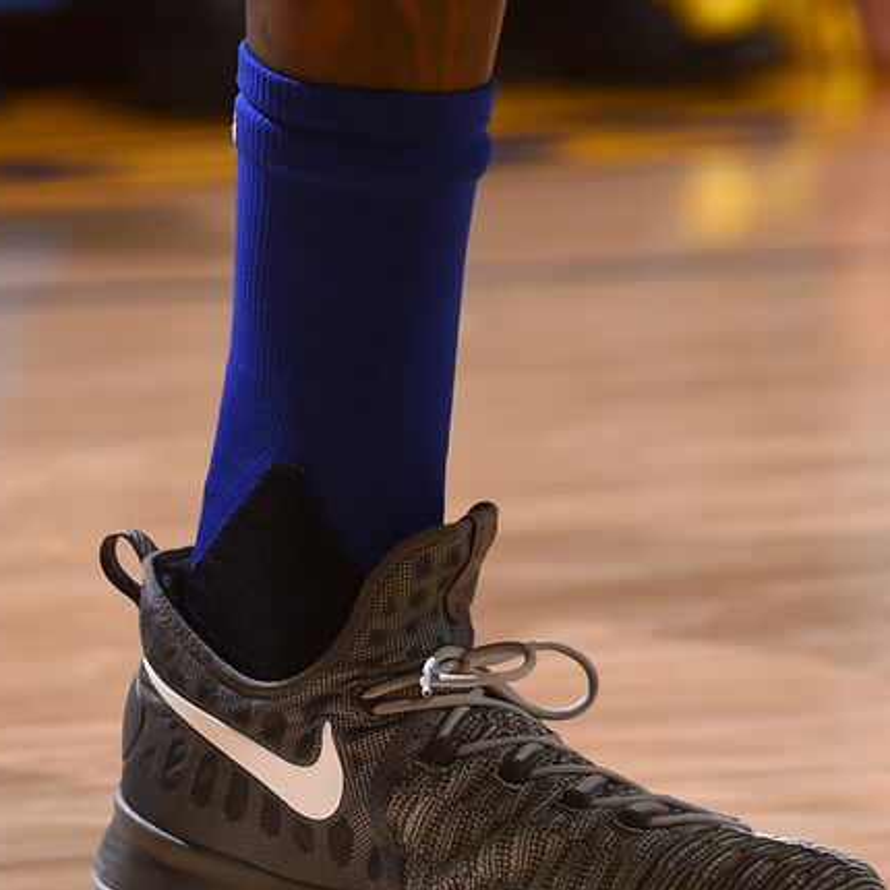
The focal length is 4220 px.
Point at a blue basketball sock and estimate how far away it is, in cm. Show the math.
Location: (336, 352)
Endpoints: (274, 675), (379, 92)
Apparent size = sqrt((379 - 274)^2 + (675 - 92)^2) = 592 px
True size ≈ 24.8 cm
Distance from the camera = focal length * true size / apparent size = 4220 * 24.8 / 592 = 176.8 cm
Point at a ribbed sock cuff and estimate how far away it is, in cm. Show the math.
Location: (363, 131)
Endpoints: (239, 114), (489, 147)
Apparent size = sqrt((489 - 239)^2 + (147 - 114)^2) = 252 px
True size ≈ 10.4 cm
Distance from the camera = focal length * true size / apparent size = 4220 * 10.4 / 252 = 174.2 cm
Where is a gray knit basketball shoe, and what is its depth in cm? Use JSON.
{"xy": [448, 816], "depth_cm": 172.9}
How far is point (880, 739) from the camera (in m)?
2.121
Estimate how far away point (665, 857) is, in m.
1.698
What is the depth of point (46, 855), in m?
1.954
